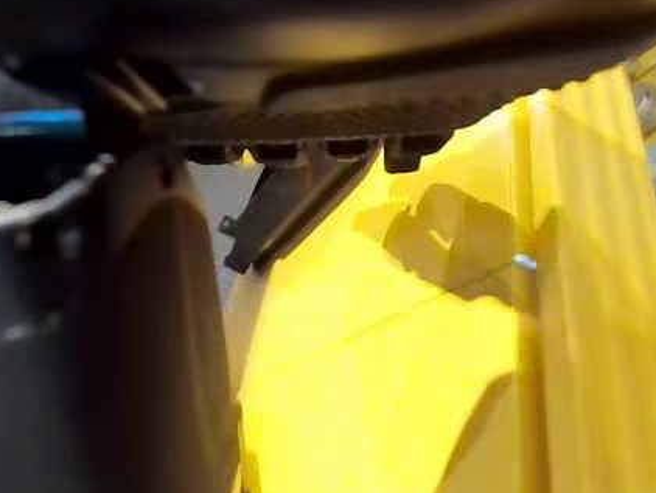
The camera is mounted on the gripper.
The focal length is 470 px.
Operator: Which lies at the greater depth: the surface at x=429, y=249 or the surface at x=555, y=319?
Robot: The surface at x=429, y=249
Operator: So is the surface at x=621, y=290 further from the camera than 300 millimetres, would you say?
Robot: No
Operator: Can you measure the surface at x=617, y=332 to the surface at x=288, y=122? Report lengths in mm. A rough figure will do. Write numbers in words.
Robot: Eighty-one millimetres
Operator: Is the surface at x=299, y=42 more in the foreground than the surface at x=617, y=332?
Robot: Yes
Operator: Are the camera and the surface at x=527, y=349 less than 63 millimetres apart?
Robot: No
